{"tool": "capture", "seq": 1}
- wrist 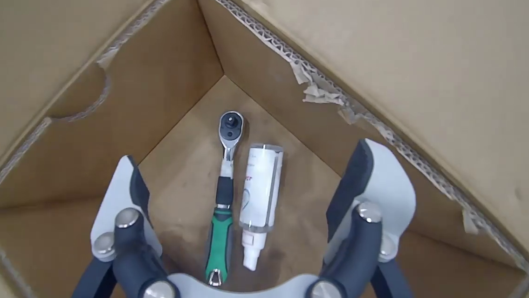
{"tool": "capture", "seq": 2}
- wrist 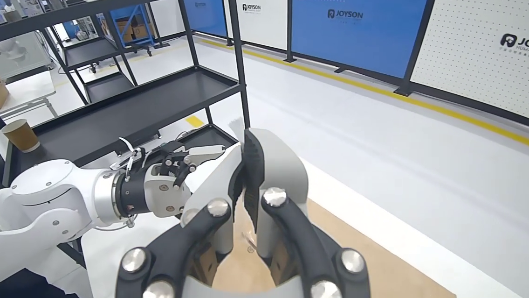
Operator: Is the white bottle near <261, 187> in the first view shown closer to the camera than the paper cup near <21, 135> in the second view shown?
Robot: Yes.
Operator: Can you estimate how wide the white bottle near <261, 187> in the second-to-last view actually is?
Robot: 38 millimetres.
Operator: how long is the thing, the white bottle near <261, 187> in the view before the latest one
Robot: 141 millimetres.
